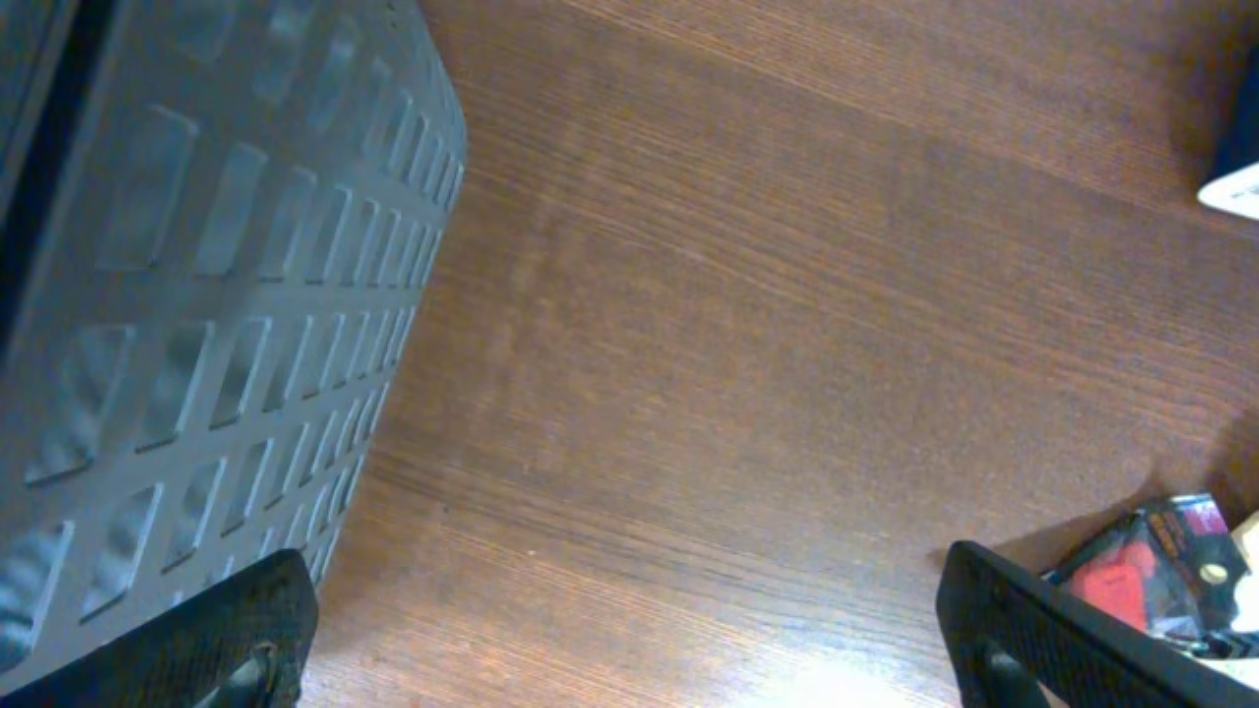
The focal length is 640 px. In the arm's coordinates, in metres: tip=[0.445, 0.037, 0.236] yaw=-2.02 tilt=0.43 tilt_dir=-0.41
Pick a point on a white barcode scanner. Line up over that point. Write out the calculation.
White barcode scanner: at (1230, 193)
Where the gripper would land: (637, 405)
Error right in the picture ~ 0.291 m
Error up in the picture ~ 0.111 m
Picture right, in the arm's axes = (cos(yaw), sin(yaw)) = (cos(-2.02), sin(-2.02)) = (-0.434, -0.901)
Picture up, in the arm's axes = (-sin(yaw), cos(yaw)) = (0.901, -0.434)
Move = error right * picture right + error up * picture up = 0.291 * (-0.434, -0.901) + 0.111 * (0.901, -0.434) = (-0.026, -0.310) m
New position = tip + move = (0.445, 0.037) + (-0.026, -0.310) = (0.419, -0.273) m
Distance to move = sqrt((-0.026)**2 + (-0.310)**2) = 0.311 m
Lined up before the move (within 0.02 m)? 0.311 >= 0.02, so no
